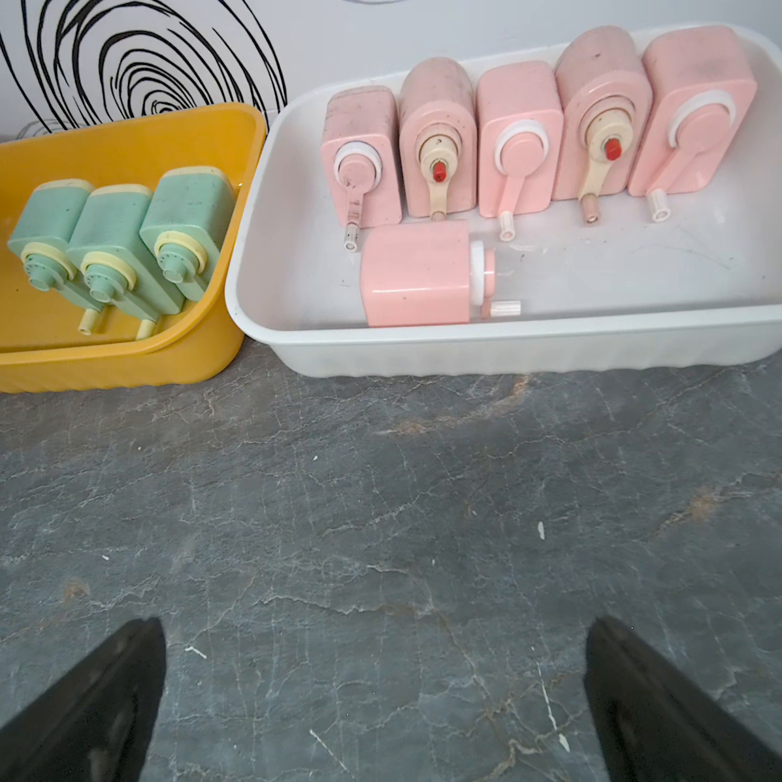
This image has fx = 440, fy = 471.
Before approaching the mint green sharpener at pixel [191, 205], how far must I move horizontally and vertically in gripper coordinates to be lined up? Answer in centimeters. left: 13.2 centimeters, up: 5.8 centimeters
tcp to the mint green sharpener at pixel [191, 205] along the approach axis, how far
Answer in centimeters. ~27.1 centimeters
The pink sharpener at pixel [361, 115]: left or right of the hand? left
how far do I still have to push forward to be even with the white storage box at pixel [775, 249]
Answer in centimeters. ~22.2 centimeters
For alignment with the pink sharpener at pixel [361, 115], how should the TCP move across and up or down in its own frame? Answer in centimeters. left: 1.1 centimeters, up: 11.2 centimeters
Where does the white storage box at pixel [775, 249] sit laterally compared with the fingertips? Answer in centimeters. right: 25.1 centimeters
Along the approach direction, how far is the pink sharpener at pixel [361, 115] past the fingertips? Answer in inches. ~12.2 inches
